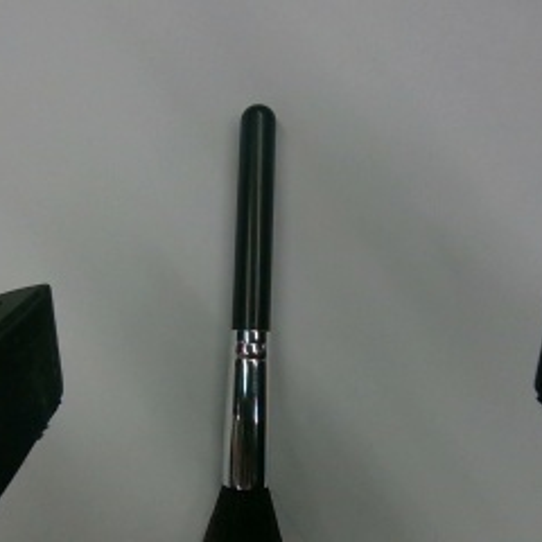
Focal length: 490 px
1. The silver ferrule: how wide in millimetres? Just the number.
12
2. What size is the silver ferrule along its longest edge in millimetres? Just the number.
46
3. Quick one: depth of the makeup brush in millimetres? Just the number.
138
